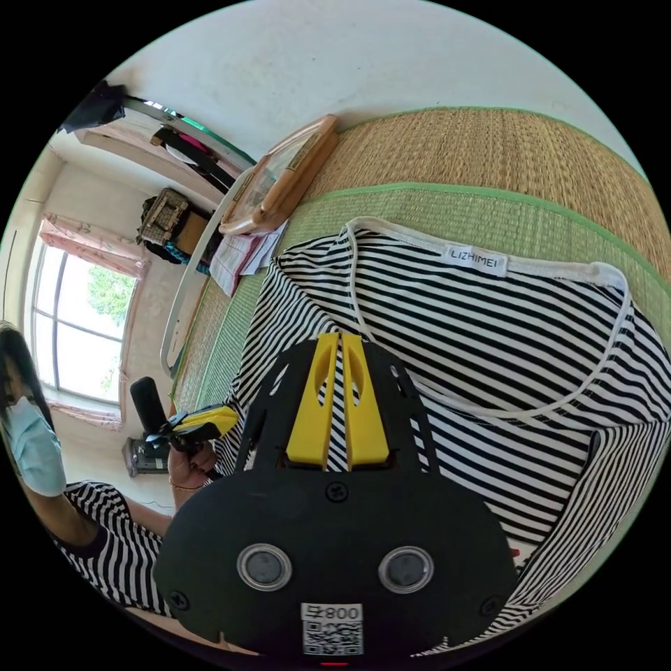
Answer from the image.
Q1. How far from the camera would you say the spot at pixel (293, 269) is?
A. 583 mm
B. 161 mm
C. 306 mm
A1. C

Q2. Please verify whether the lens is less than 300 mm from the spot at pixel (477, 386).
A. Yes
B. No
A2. A

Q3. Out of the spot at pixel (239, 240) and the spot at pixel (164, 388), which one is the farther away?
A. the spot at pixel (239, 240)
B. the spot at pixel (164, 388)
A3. B

